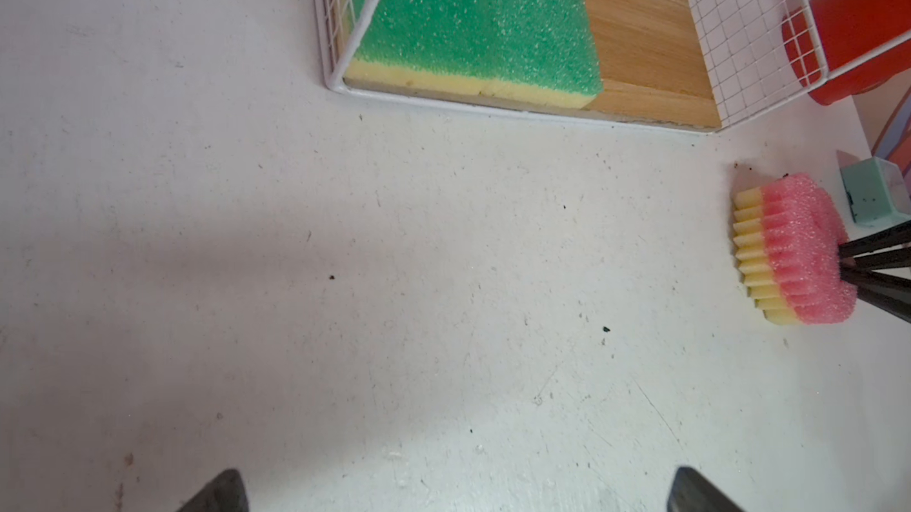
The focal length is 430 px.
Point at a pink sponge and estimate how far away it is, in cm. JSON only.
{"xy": [790, 228], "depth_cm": 30.3}
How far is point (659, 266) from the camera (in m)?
0.276
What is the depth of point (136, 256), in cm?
14.5
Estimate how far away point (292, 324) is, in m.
0.164
